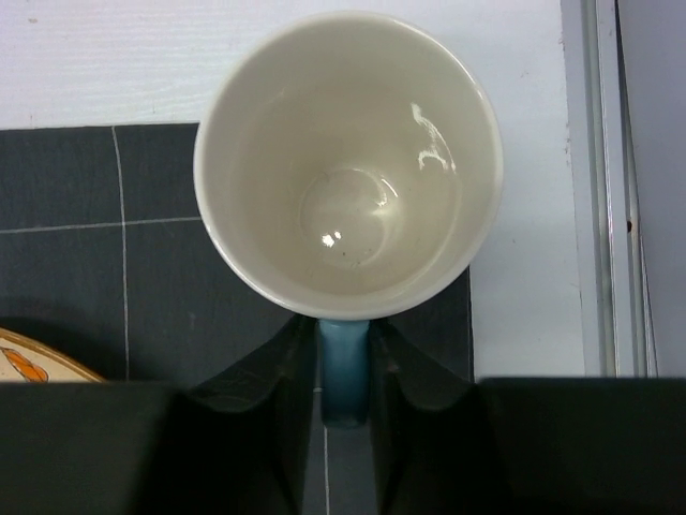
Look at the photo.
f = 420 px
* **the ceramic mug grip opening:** 7.7 centimeters.
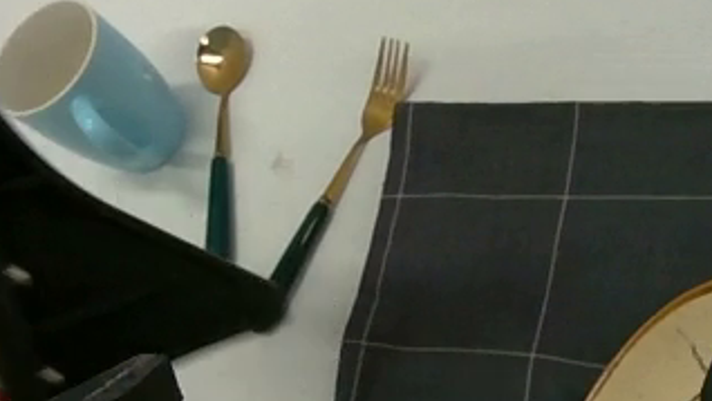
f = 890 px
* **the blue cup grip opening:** 7.4 centimeters.
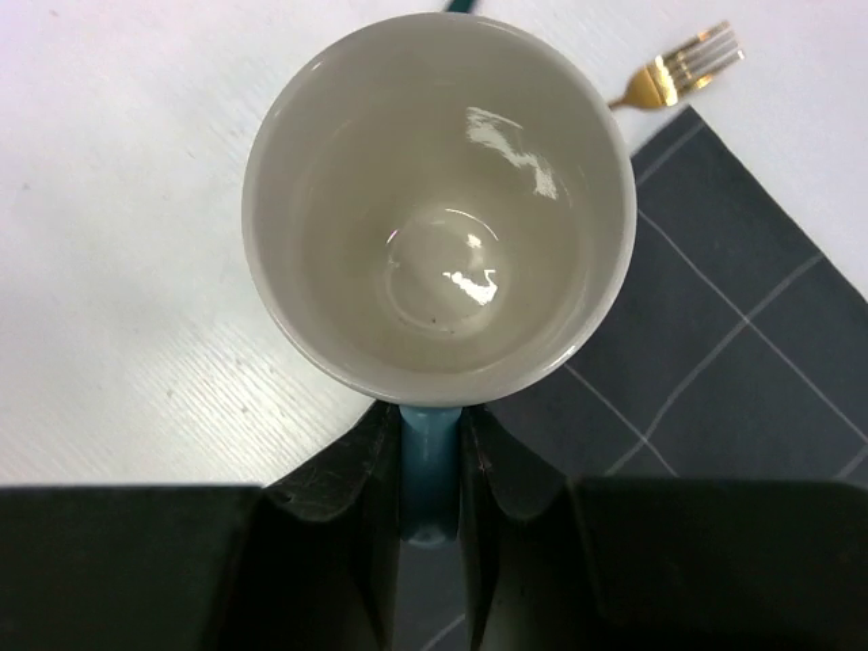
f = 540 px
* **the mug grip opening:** 7.9 centimeters.
